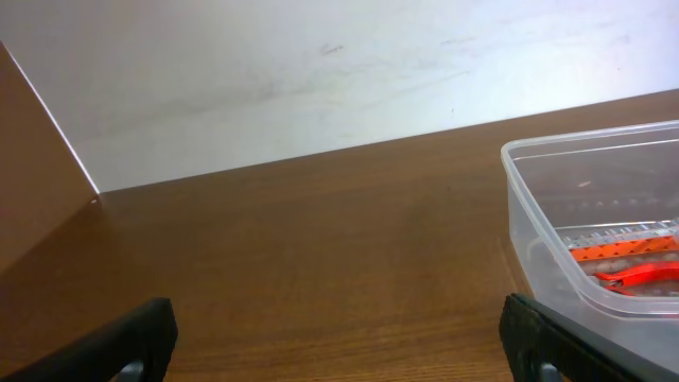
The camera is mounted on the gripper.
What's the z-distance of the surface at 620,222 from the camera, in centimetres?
32.8 cm
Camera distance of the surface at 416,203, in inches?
16.9 in
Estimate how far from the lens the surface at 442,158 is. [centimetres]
51.3 cm
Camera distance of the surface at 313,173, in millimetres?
559 mm
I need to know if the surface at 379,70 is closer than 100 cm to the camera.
Yes
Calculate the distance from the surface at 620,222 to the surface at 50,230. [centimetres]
78.7 cm
